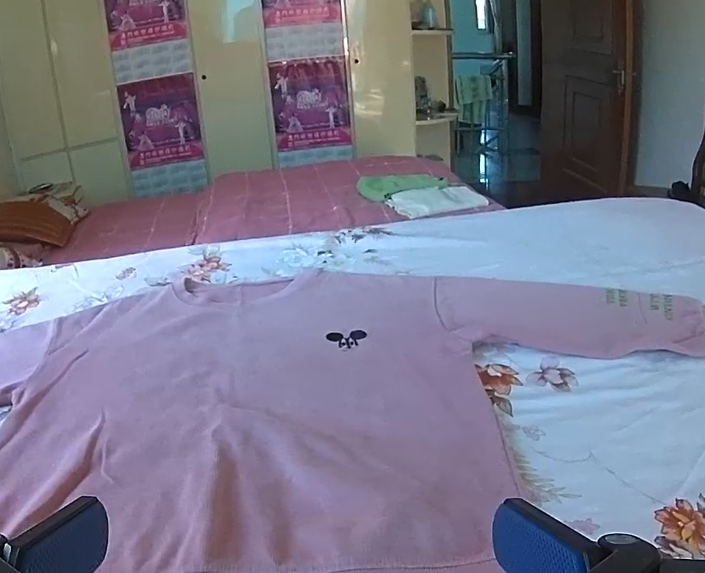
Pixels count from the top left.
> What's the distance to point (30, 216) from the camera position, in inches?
77.1 in
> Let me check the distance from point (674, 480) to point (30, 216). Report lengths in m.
2.172 m
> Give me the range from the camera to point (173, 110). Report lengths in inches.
107.8 in
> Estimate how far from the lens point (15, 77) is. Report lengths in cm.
246.1 cm
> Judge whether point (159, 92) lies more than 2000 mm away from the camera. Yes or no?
yes
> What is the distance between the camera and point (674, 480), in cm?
42.8 cm
